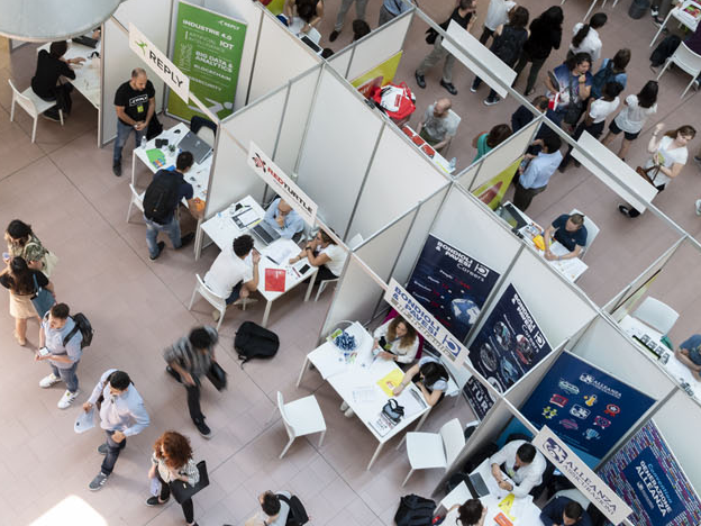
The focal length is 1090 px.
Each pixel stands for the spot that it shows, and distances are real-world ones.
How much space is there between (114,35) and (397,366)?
389cm

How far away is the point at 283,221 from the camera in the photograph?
971 cm

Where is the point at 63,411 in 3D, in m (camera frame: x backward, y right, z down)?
(-8.96, -2.37, 1.23)

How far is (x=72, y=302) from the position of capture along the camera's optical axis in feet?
31.4

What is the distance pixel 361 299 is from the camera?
30.3 feet

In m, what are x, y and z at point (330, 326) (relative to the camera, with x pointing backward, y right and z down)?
(-9.27, -0.17, 0.53)

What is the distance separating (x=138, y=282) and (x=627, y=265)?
479cm

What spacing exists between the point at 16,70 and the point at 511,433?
610cm

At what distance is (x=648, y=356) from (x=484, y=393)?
54.6 inches

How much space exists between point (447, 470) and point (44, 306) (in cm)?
352

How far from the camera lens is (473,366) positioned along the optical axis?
850 centimetres

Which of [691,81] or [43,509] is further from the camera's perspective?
[691,81]

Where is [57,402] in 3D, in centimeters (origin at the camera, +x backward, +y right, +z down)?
(-900, -243, 116)

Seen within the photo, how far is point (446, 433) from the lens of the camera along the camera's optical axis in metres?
8.96

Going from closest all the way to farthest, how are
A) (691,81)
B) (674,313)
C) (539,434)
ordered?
(539,434), (674,313), (691,81)

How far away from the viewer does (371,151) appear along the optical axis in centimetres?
926

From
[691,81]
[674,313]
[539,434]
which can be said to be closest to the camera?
[539,434]

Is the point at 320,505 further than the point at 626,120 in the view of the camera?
No

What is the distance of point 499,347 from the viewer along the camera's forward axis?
8.98m

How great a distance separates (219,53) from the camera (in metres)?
10.0

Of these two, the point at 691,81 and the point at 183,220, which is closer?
the point at 183,220

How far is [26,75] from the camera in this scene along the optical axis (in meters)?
10.9

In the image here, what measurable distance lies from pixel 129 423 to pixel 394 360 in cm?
224
